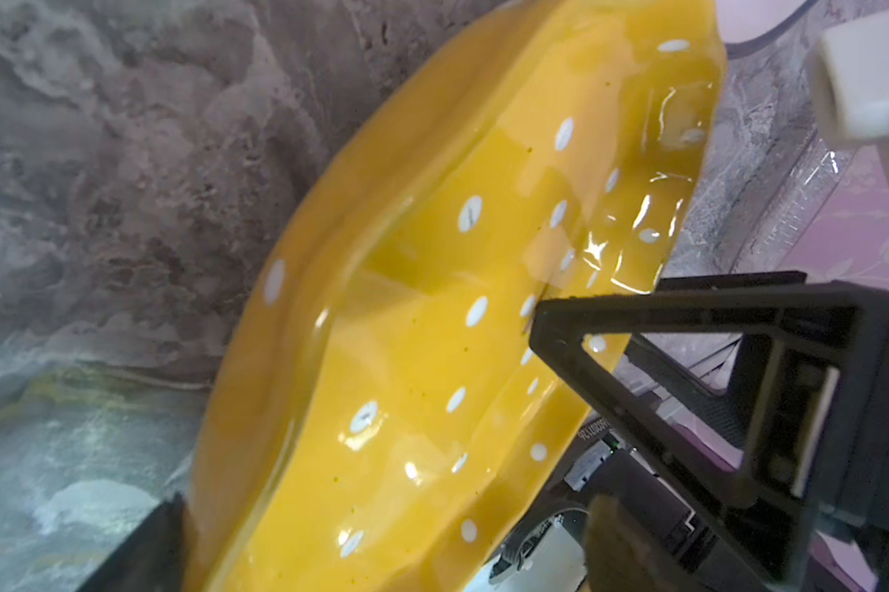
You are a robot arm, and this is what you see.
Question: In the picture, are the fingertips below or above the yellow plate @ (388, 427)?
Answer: below

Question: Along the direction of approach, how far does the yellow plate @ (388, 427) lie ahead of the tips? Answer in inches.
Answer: around 2.0 inches

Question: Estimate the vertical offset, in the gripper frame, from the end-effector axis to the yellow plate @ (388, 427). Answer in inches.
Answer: 1.2 inches down

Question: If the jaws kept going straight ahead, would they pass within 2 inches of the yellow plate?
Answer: yes

